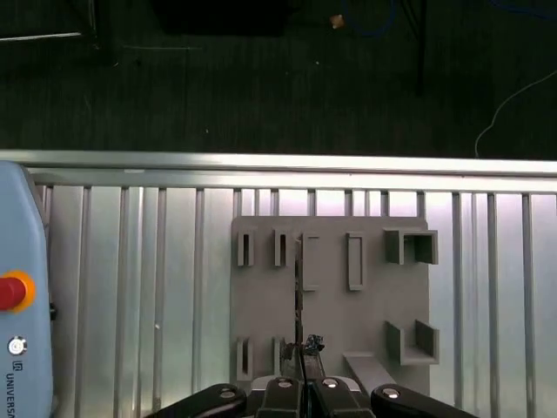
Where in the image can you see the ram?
(299, 287)

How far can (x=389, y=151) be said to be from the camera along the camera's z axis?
119.3 cm

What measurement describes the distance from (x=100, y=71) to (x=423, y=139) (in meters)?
1.15

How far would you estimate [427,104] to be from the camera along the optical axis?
3.978ft

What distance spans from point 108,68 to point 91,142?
0.26m

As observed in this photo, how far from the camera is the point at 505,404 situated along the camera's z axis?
0.36 meters

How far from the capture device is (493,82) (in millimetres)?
1234

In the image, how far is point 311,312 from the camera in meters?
0.36

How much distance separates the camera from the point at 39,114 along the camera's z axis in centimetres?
117.0

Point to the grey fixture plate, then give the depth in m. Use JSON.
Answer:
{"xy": [336, 317], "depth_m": 0.356}

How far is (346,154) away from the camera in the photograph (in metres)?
1.19

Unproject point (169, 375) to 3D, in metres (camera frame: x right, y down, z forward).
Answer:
(-0.112, 0.168, 0.355)

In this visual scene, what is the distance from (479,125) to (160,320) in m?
1.28

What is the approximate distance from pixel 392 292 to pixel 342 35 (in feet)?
3.67

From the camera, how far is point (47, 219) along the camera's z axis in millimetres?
357

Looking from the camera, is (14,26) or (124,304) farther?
(14,26)

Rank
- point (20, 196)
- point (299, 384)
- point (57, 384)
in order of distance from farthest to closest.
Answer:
point (57, 384) > point (20, 196) > point (299, 384)

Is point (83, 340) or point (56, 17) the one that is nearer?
point (83, 340)

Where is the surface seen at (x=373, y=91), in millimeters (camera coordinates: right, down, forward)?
(338, -430, 1204)
